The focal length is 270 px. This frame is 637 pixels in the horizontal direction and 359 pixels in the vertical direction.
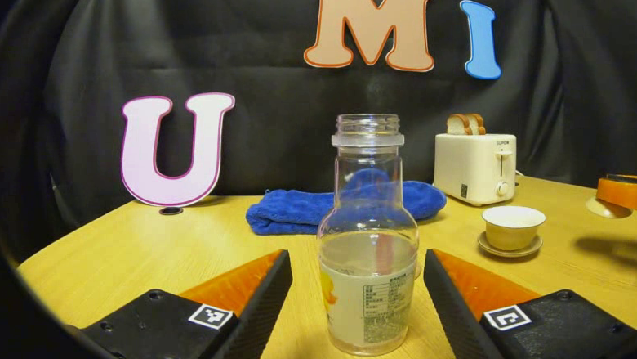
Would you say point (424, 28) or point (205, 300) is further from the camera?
point (424, 28)

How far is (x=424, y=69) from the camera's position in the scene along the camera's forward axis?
55.2cm

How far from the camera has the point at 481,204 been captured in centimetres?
44.4

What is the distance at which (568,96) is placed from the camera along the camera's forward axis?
538 mm

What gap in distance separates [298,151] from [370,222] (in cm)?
47.6

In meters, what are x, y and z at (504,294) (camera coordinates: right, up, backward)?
(0.076, -0.063, -0.084)

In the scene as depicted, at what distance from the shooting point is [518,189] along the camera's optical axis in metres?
0.52

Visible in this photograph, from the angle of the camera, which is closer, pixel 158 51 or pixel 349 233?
pixel 349 233

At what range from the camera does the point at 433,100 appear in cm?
57.9

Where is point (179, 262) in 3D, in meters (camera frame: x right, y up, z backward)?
(-0.186, -0.129, -0.297)

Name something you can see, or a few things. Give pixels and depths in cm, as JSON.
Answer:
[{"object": "upright bottle", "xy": [367, 234], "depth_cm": 13.0}]

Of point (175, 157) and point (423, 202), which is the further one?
point (175, 157)

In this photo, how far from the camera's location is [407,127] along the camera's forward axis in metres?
0.60

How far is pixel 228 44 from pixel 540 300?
2.271 ft

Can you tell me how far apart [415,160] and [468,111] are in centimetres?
21.8

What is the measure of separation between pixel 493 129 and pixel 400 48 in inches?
14.53

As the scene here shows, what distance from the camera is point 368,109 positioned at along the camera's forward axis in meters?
0.58

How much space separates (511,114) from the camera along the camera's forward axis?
1.936ft
